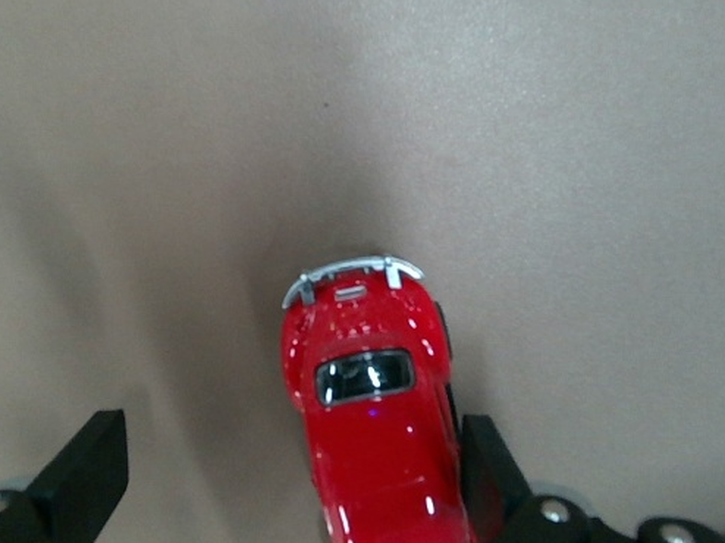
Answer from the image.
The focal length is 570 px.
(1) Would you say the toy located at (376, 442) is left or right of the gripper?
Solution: right
